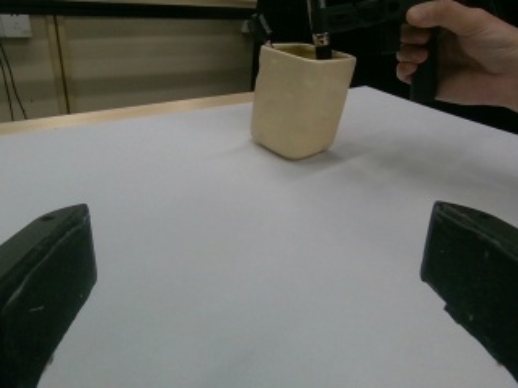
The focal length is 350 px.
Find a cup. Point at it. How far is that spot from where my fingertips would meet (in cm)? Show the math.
Where the fingertips would meet: at (253, 217), depth ≈ 11.4 cm
Cup: at (303, 84), depth ≈ 34.2 cm
Forward = object depth - fingertip depth = 34.2 - 11.4 = 22.8 cm
Right of the fingertips ≈ 6.8 cm
Down from the fingertips ≈ -11.5 cm
Straight-line distance = √(forward² + right² + down²) = √(22.8² + 6.8² + (-11.5)²) = 26.4 cm
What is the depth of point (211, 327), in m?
0.200
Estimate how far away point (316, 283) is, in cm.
23.6
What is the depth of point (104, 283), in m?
0.219
